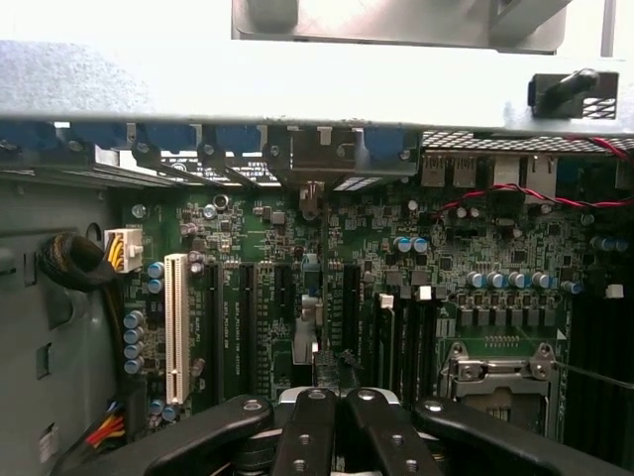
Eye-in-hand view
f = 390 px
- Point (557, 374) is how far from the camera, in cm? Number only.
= 24.2
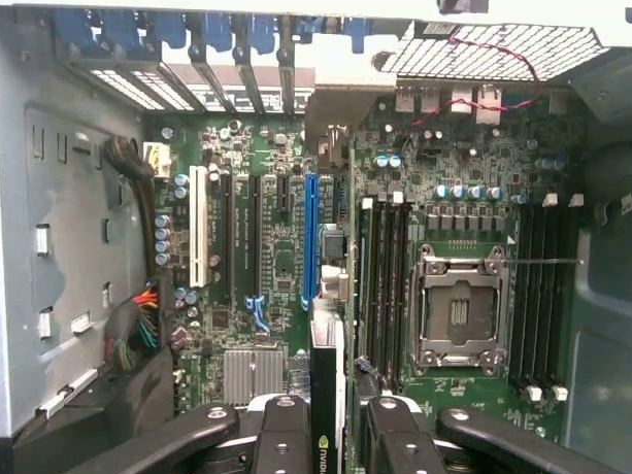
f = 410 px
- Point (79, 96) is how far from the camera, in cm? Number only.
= 20.7
